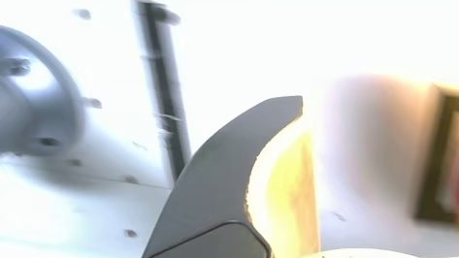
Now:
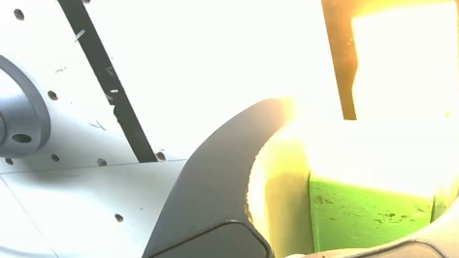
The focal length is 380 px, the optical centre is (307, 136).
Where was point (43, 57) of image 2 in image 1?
[97, 64]
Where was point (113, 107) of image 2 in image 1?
[165, 133]
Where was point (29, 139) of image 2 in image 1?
[56, 143]
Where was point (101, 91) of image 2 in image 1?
[156, 114]
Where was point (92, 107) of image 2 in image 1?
[140, 127]
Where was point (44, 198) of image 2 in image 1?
[48, 197]
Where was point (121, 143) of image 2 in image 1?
[162, 167]
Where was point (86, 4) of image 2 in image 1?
[172, 26]
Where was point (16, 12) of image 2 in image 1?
[83, 12]
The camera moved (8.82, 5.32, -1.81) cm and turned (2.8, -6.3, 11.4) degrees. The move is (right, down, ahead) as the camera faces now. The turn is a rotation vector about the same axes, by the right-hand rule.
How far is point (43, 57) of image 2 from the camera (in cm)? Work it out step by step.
Same point in image 1: (97, 64)
Lens distortion: small
With the camera's turn undone = (97, 64) rotated by (-2.8, 6.3, -11.4) degrees = (142, 123)
Parallax in x = 142 - 43 = 99 px
Pixels from centre = 142 - 307 = -165 px
Depth = (focal length * move right - pixels from centre * move ahead) / parallax = (380 * 8.82 - (-165) * (-1.81)) / 99 = (3351.6 - 298.65) / 99 = 3052.95 / 99 = 30.8 cm
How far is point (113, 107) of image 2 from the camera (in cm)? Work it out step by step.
Same point in image 1: (165, 133)
Lens distortion: small
With the camera's turn undone = (165, 133) rotated by (-2.8, 6.3, -11.4) degrees = (214, 174)
Parallax in x = 214 - 113 = 101 px
Pixels from centre = 214 - 307 = -93 px
Depth = (focal length * move right - pixels from centre * move ahead) / parallax = (380 * 8.82 - (-93) * (-1.81)) / 101 = (3351.6 - 168.33) / 101 = 3183.27 / 101 = 31.5 cm
